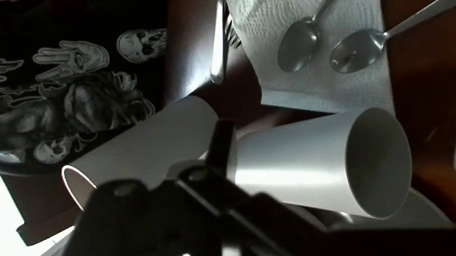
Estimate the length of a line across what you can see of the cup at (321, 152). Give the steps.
Real size ≈ 7.7 cm
Edge pixels: (313, 207), (328, 116)
Size in the image = sqrt((328 - 313)^2 + (207 - 116)^2) = 92 px
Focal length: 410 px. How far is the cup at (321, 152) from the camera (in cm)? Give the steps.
Distance from the camera = focal length * real size / size in the image = 410 * 7.7 / 92 = 34.3 cm
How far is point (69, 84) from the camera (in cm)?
51.8
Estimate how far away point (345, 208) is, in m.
0.319
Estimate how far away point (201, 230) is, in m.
0.115
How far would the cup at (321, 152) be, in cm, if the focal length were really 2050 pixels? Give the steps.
Distance from the camera = focal length * real size / size in the image = 2050 * 7.7 / 92 = 171.6 cm
